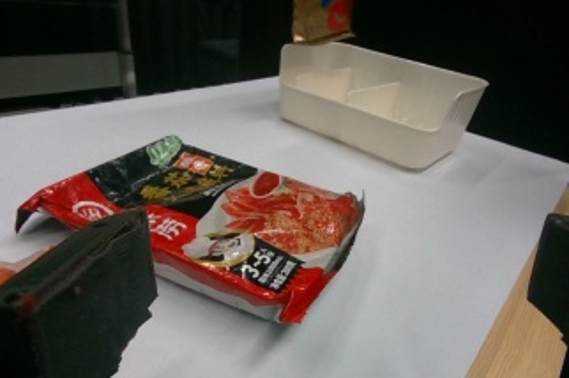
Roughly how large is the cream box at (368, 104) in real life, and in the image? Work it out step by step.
Real size ≈ 24.1 cm
Edges: (279, 81), (465, 129)
Apparent size = sqrt((465 - 279)^2 + (129 - 81)^2) = 192 px
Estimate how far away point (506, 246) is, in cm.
32.8
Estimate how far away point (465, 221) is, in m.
0.36
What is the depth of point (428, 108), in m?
0.51
